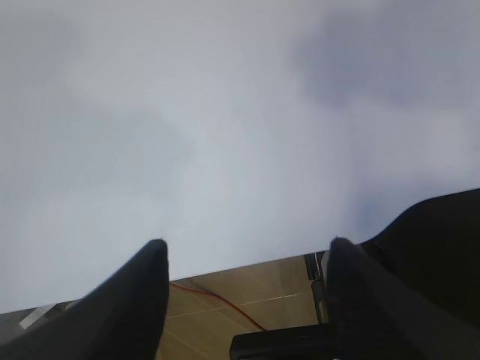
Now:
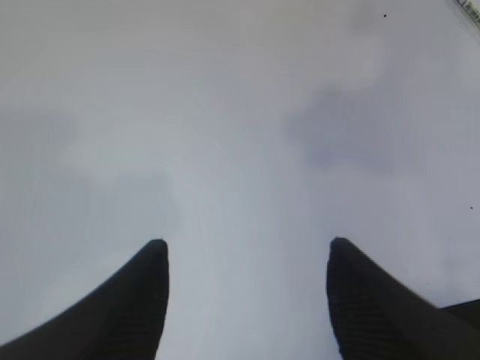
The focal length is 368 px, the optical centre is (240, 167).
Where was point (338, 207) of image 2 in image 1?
[362, 86]
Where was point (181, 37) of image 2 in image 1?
out of view
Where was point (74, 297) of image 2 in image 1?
[82, 179]
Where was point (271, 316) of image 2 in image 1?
[282, 199]
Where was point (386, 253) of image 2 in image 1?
[410, 137]
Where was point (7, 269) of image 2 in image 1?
[10, 151]
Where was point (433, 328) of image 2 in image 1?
on the gripper
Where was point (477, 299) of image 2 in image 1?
out of view
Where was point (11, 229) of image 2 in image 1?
[9, 109]
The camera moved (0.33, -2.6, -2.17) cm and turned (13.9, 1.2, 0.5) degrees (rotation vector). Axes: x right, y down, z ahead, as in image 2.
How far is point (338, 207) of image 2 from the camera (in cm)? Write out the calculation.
Match in image 1: (362, 86)
Lens distortion: small
Corrected for the turn = (362, 86) rotated by (-13.9, -1.2, -0.5) degrees = (350, 176)
Disparity in y = 176 - 207 = -31 px
Pixels from centre = 176 - 167 = 9 px
Depth = (focal length * move down - pixels from centre * move ahead) / disparity = (368 * (-2.6) - 9 * (-2.17)) / (-31) = (-956.8 - (-19.53)) / (-31) = -937.27 / (-31) = 30.2 cm
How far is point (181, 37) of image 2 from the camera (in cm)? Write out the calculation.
Match in image 1: out of view, so can't triangulate
Estimated depth ~ 34.5 cm
